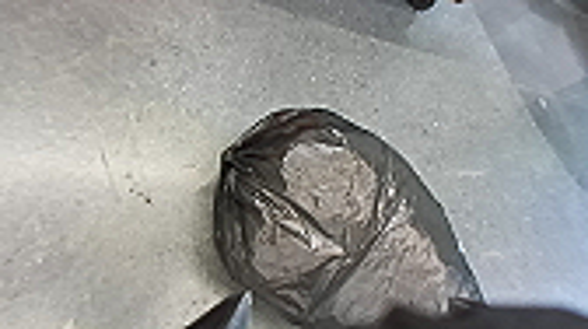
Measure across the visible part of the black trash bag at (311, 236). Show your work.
Real span ≈ 25.9 cm
Opposite edges: (233, 274), (420, 186)
Span in pixels = sqrt((420 - 233)^2 + (274 - 186)^2) = 207 px
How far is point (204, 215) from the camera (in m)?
0.51
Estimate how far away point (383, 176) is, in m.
0.39
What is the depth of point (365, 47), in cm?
84.2
